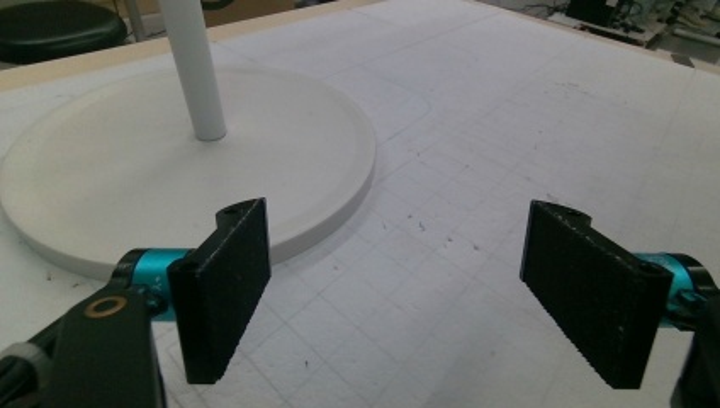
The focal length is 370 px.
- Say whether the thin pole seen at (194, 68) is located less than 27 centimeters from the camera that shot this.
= yes
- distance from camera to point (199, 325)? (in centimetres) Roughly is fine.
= 7
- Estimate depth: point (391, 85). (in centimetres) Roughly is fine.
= 33
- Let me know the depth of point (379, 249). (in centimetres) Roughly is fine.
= 19
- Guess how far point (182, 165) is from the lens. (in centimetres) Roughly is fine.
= 21
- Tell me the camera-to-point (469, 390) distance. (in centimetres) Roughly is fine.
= 14
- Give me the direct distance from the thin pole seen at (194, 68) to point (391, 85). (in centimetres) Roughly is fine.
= 18
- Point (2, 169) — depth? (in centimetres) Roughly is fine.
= 19
